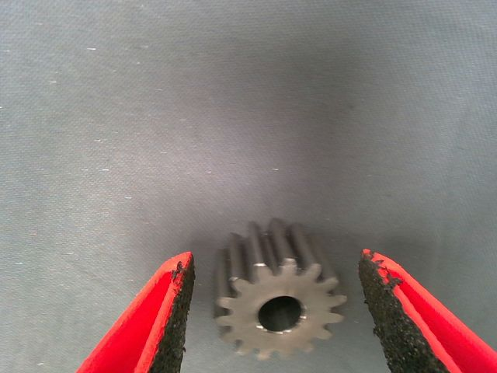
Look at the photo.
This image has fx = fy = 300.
The small gear located at x=276, y=277 is at a depth of 9cm.
From the image, the width of the small gear located at x=276, y=277 is estimated at 4cm.
